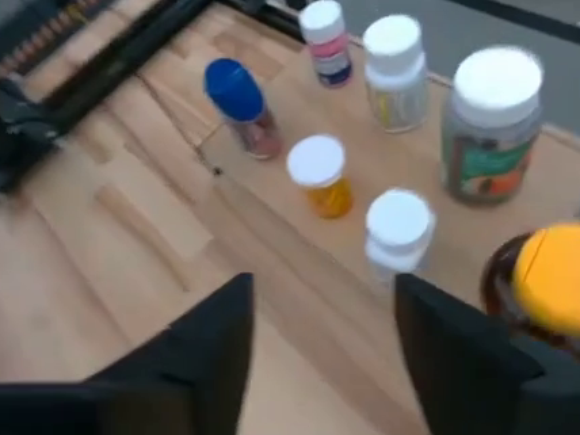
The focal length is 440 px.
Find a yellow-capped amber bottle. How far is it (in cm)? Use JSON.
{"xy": [564, 274], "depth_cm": 18.6}
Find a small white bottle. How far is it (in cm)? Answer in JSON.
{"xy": [401, 218], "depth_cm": 27.8}
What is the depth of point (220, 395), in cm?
7.3
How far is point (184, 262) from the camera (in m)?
0.46
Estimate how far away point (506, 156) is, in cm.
28.7
